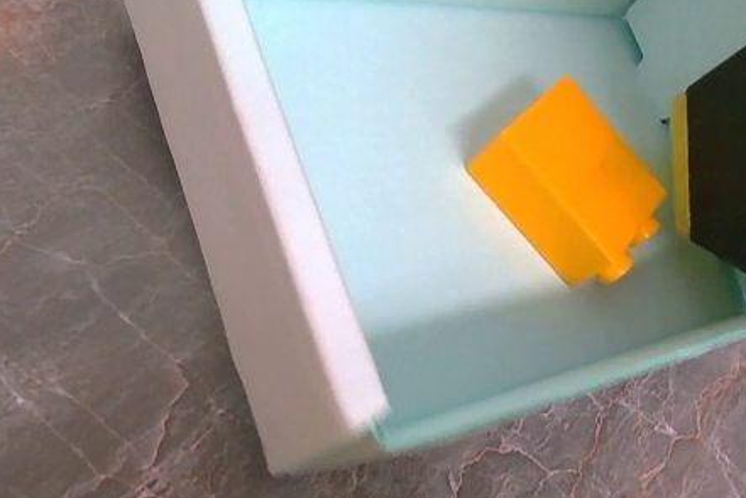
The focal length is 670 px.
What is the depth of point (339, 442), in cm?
8.5
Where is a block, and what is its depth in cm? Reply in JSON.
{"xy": [567, 180], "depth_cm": 14.8}
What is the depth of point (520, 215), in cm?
15.5
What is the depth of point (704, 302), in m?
0.18
